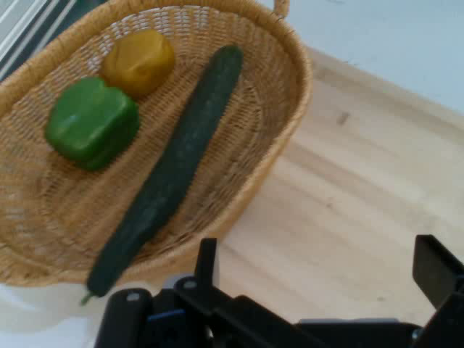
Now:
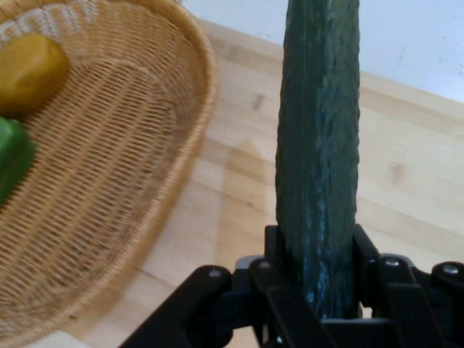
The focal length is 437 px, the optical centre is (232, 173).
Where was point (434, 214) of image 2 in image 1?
out of view
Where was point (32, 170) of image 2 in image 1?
[133, 143]
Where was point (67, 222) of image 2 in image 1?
hidden
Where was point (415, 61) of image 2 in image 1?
out of view
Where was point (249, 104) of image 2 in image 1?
[332, 117]
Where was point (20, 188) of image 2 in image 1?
[121, 156]
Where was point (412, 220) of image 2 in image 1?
out of view
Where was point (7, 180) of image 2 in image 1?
[113, 146]
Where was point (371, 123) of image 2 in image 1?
[446, 150]
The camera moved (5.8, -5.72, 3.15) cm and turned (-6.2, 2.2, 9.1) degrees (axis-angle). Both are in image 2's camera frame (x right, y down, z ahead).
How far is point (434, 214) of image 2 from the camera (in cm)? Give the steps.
In image 1: out of view, so can't triangulate
Depth by eye ≈ 37.9 cm
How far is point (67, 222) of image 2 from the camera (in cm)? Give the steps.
In image 1: hidden, so can't triangulate
Depth by eye ≈ 38.6 cm
